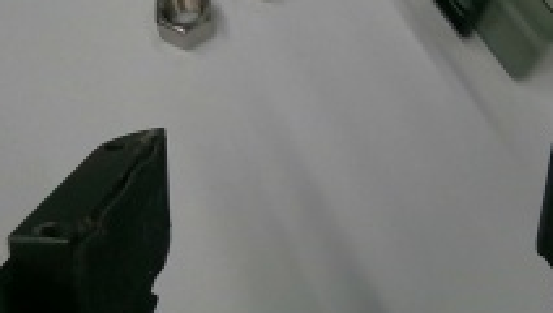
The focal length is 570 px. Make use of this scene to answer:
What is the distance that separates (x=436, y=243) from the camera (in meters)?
0.19

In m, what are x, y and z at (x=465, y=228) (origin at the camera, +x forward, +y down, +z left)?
(0.189, 0.024, -0.063)

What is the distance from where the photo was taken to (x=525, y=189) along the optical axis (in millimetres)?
194

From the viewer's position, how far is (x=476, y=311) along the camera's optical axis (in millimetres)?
179

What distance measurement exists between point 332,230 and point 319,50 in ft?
0.23

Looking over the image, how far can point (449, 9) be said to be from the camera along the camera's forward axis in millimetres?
213

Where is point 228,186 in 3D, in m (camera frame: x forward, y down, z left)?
(0.198, 0.010, 0.016)

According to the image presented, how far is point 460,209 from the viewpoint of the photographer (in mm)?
191

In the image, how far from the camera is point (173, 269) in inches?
7.39

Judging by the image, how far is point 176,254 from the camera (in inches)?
7.48

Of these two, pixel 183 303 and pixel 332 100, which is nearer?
pixel 183 303

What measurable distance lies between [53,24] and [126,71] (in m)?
0.04

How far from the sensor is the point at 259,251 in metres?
0.19

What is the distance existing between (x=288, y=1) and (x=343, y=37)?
2.8cm

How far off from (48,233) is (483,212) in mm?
157

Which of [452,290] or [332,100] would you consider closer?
[452,290]

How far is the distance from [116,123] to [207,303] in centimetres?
7.3

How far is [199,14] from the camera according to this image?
0.731 ft

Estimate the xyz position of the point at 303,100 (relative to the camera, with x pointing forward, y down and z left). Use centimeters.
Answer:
(20.9, -2.1, -1.0)

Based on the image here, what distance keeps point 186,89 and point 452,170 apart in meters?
0.10
